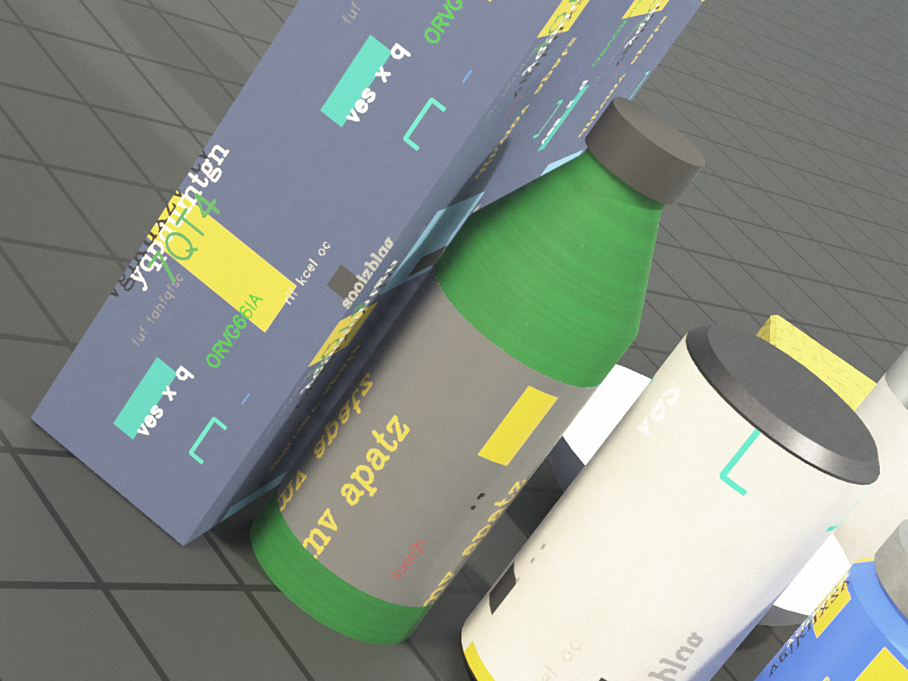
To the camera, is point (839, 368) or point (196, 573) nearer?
point (196, 573)

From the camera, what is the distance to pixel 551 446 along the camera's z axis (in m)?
0.593

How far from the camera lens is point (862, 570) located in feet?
1.971

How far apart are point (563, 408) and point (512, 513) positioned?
0.160 meters

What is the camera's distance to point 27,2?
33.83 inches

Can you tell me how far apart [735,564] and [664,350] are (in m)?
0.396

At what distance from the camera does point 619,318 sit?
571 mm

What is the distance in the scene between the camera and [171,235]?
0.571 metres

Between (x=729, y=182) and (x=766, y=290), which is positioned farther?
(x=729, y=182)

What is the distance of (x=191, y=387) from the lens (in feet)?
1.897

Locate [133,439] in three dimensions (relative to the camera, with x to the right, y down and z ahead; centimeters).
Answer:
(-8.7, 2.7, 58.7)

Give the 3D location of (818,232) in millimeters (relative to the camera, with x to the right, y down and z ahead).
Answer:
(227, -67, 1343)

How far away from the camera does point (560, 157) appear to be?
0.681 metres

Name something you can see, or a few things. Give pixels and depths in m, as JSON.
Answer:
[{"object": "bottle", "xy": [474, 384], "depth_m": 0.570}]

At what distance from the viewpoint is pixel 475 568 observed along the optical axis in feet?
2.243

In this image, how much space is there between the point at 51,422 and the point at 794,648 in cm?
21.6

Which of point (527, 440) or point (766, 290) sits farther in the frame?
point (766, 290)

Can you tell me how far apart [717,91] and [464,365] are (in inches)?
38.51
